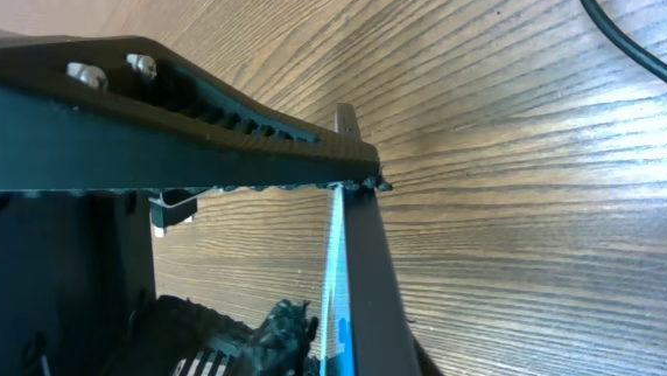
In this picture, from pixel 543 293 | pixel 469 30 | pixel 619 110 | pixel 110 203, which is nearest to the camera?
pixel 110 203

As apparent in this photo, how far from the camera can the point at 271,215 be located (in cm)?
35.4

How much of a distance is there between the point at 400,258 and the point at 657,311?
13.2cm

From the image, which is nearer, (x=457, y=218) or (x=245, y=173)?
(x=245, y=173)

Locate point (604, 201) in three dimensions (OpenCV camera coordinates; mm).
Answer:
(123, 6, 168)

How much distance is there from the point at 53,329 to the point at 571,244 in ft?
0.66

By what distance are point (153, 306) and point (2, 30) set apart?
87.2cm

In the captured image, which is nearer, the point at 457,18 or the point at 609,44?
the point at 609,44

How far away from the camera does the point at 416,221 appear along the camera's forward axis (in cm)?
24.0

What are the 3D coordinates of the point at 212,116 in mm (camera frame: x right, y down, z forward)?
(-30, -18, 96)

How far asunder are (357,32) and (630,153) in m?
0.18

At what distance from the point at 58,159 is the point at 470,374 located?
0.23 metres

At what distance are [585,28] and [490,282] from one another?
0.13 meters

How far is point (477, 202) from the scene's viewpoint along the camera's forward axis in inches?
8.29

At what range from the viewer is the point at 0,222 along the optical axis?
7.7cm

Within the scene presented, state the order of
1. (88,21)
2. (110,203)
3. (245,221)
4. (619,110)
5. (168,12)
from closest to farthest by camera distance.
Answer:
(110,203) → (619,110) → (245,221) → (168,12) → (88,21)

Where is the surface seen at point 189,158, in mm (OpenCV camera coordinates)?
(-26, -5, 70)

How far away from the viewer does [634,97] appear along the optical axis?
158 mm

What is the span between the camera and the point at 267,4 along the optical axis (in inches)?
13.55

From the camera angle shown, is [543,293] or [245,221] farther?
[245,221]

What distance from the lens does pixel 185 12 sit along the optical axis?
46.7cm

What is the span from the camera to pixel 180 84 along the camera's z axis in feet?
0.32

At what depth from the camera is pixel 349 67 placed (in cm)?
27.6
